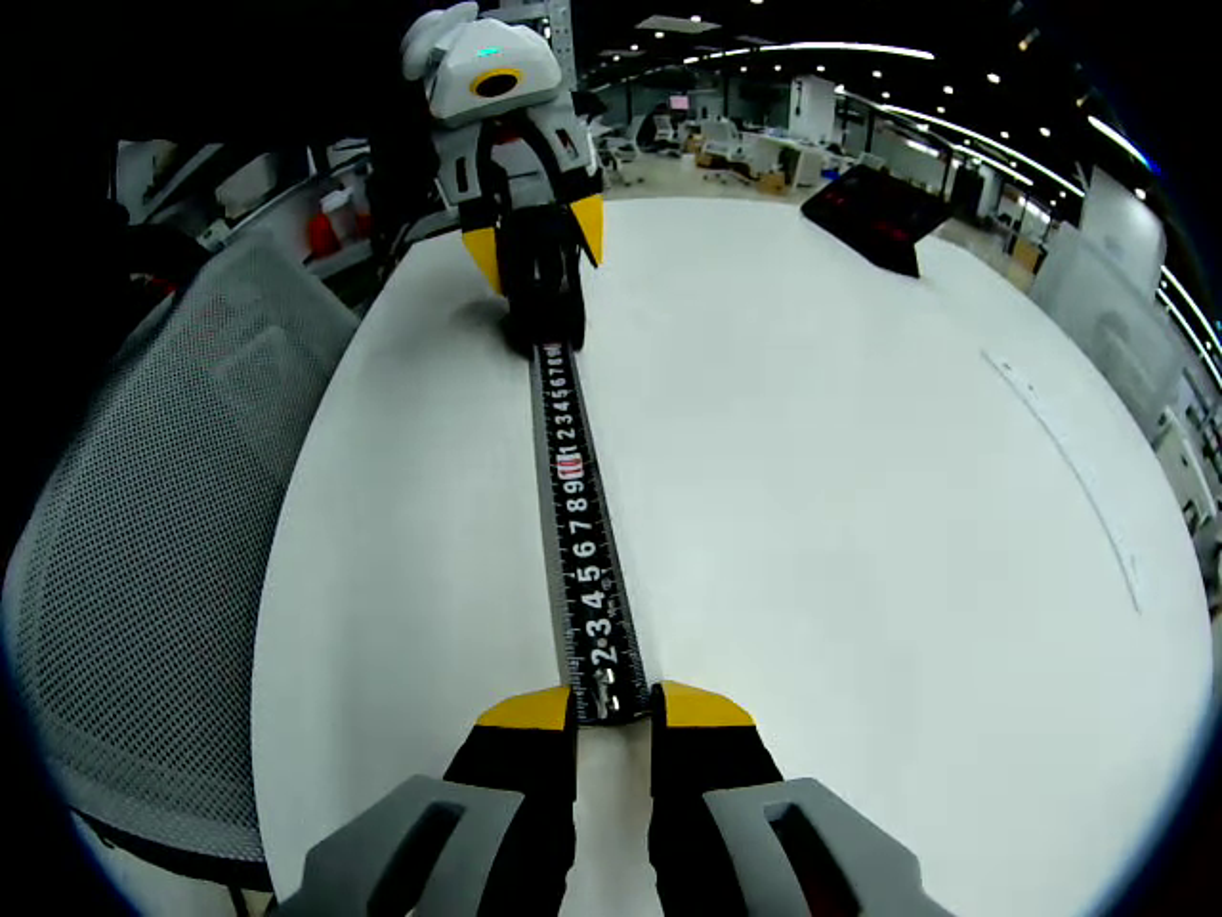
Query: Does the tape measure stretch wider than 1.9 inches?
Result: no
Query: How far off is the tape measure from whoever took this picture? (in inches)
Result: 5.3
